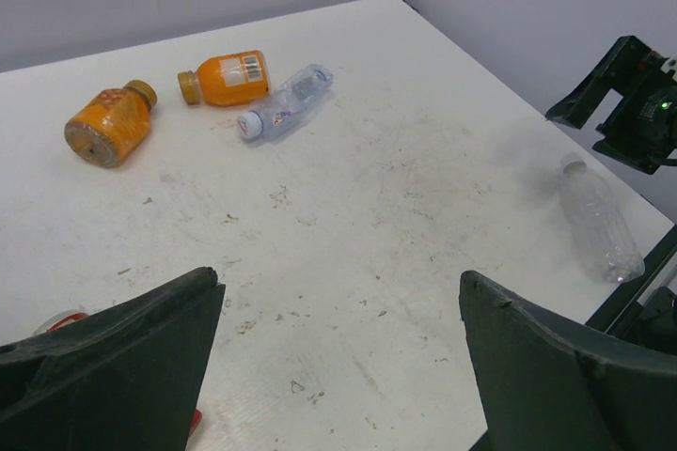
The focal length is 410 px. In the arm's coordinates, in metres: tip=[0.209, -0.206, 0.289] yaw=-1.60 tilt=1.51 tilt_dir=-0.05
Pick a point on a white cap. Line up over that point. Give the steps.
White cap: pixel (249, 121)
Where the gripper would land: (278, 421)
Gap right in the picture ≈ -0.078 m
Gap up in the picture ≈ 0.339 m
Picture right, in the arm's axes = (cos(yaw), sin(yaw)) = (cos(-1.60), sin(-1.60)) = (-0.029, -1.000)
Picture up, in the arm's axes = (-sin(yaw), cos(yaw)) = (1.000, -0.029)
Move = gap right × picture right + gap up × picture up = -0.078 × (-0.029, -1.000) + 0.339 × (1.000, -0.029) = (0.341, 0.068) m
Goal = tip + move = (0.209, -0.206) + (0.341, 0.068) = (0.550, -0.138) m
Distance to move = √(0.341² + 0.068²) = 0.348 m
Already lined up (within 0.02 m)? 0.348 ≥ 0.02, so no
